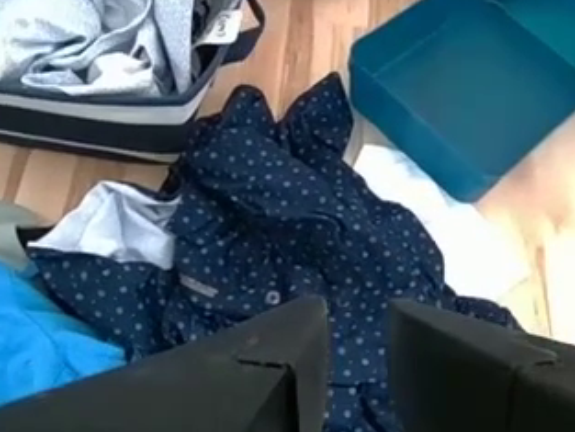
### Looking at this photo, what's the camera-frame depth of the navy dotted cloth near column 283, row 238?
0.477 m

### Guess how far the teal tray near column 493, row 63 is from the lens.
0.652 m

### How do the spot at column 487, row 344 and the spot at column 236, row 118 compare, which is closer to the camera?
The spot at column 487, row 344

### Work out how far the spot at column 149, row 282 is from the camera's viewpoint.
0.450 m

